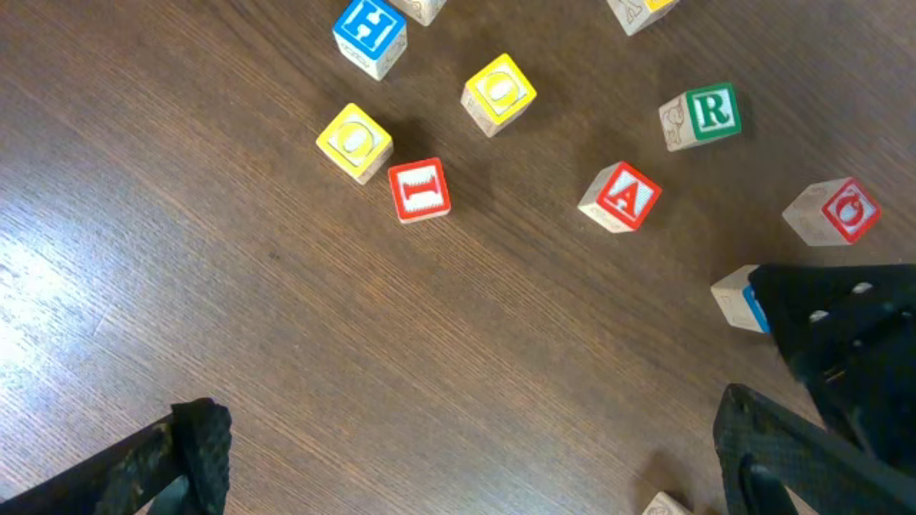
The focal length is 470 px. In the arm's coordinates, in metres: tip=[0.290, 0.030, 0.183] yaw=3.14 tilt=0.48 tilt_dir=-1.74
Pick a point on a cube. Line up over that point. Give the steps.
Cube: pixel (497, 97)
Going straight down, the gripper lands at: (430, 319)
Gap right in the picture ≈ 0.036 m
Gap up in the picture ≈ 0.128 m
Picture right, in the arm's axes = (cos(yaw), sin(yaw)) = (cos(3.14), sin(3.14)) = (-1.000, 0.002)
Picture up, in the arm's axes = (-sin(yaw), cos(yaw)) = (-0.002, -1.000)
Move = gap right × picture right + gap up × picture up = 0.036 × (-1.000, 0.002) + 0.128 × (-0.002, -1.000) = (-0.036, -0.128) m
New position = tip + move = (0.290, 0.030) + (-0.036, -0.128) = (0.254, -0.098) m
Distance to move = √((-0.036)² + (-0.128)²) = 0.133 m
Lined up before the move (within 0.02 m)? 0.133 ≥ 0.02, so no
